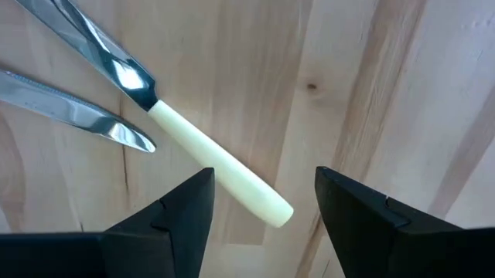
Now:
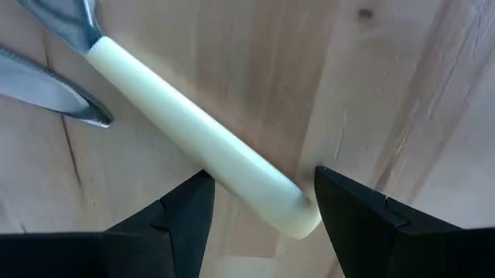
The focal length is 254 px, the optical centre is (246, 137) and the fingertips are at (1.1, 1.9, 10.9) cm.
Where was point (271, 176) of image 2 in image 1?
[256, 182]
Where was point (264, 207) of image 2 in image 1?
[252, 204]
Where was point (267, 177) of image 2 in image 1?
[253, 182]
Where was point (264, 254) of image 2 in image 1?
[255, 242]
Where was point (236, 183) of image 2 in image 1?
[232, 187]
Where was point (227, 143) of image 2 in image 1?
[229, 161]
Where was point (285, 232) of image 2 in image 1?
[268, 223]
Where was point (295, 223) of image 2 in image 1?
[275, 216]
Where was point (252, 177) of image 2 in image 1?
[245, 184]
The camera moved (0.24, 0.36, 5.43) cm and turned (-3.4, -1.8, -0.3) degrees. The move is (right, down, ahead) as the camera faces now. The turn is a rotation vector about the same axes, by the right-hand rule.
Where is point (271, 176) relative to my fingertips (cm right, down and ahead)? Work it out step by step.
Same point in image 1: (256, 182)
Lens distortion: small
With the camera's turn undone = (256, 182) rotated by (3.4, 1.8, 0.3) degrees = (264, 167)
Disparity in y = 167 − 176 = -9 px, too small to triangulate
Depth by eye ≈ 9.8 cm
Right of the camera = (x − centre x) × depth / focal length = (271 − 246) × 9.8 / 254 = 1.0 cm
Down from the camera = (y − centre y) × depth / focal length = (176 − 137) × 9.8 / 254 = 1.5 cm
Offset = (right, down, depth) − fingertips = (1.0, 1.5, 9.8) − (1.1, 1.9, 10.9) = (-0.1, -0.4, -1.1) cm
Between the fingers? yes
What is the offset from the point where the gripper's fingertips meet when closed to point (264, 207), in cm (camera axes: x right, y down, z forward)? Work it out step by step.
Same point in image 1: (252, 204)
Lens distortion: small
With the camera's turn undone = (252, 204) rotated by (3.4, 1.8, 0.3) degrees = (260, 188)
Disparity in y = 188 − 207 = -19 px
Pixels from centre = 188 − 137 = 51 px
Depth = (focal length × move down − pixels from centre × move ahead) / disparity = (254 × 0.36 − 51 × 5.43) / (-19) = (91.44 − 276.93) / (-19) = -185.49 / (-19) = 9.8 cm
Right of the camera = (x − centre x) × depth / focal length = (264 − 246) × 9.8 / 254 = 0.7 cm
Down from the camera = (y − centre y) × depth / focal length = (207 − 137) × 9.8 / 254 = 2.7 cm
Offset = (right, down, depth) − fingertips = (0.7, 2.7, 9.8) − (1.1, 1.9, 10.9) = (-0.4, 0.8, -1.1) cm
Between the fingers? yes
